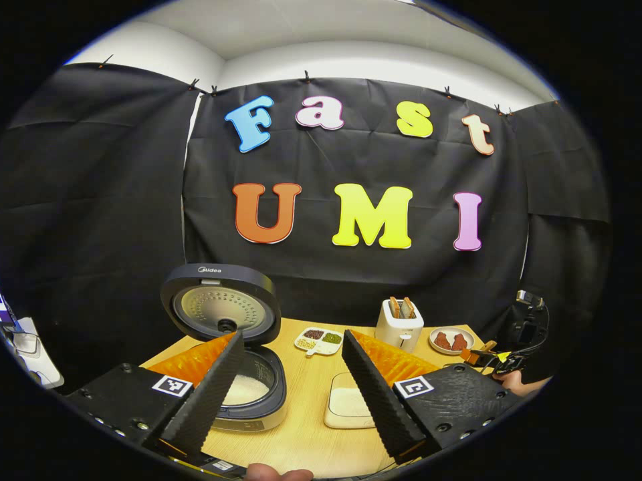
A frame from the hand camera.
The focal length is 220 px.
distance camera to the spot at (446, 168) = 77cm
depth at the spot at (439, 216) = 80cm
the spot at (414, 214) camera depth = 82cm
